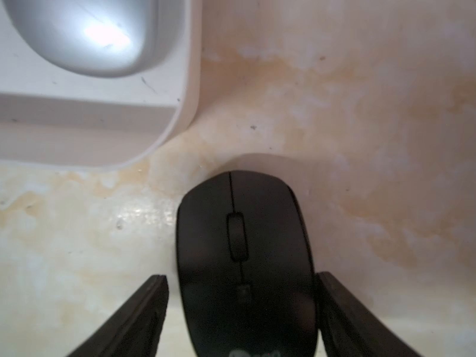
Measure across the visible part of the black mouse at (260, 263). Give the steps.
True size ≈ 5.5 cm
Edge pixels: (177, 268), (312, 261)
Size in pixels = √((312 − 177)² + (268 − 261)²) = 135 px
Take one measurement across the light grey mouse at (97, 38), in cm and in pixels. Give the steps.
True size ≈ 4.8 cm
Edge pixels: (23, 38), (155, 38)
Size in pixels = 155 − 23 = 132 px
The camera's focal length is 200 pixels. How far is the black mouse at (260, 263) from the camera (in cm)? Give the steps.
Depth = focal length × true size ÷ size in pixels = 200 × 5.5 ÷ 135 = 8.1 cm
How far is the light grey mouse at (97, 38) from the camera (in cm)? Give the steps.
Depth = focal length × true size ÷ size in pixels = 200 × 4.8 ÷ 132 = 7.3 cm
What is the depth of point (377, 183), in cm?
9.6
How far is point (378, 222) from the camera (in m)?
0.099
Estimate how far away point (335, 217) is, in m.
0.100
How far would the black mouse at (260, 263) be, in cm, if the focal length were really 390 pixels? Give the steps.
Depth = focal length × true size ÷ size in pixels = 390 × 5.5 ÷ 135 = 15.9 cm
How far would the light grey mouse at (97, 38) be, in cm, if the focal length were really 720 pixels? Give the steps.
Depth = focal length × true size ÷ size in pixels = 720 × 4.8 ÷ 132 = 26.2 cm
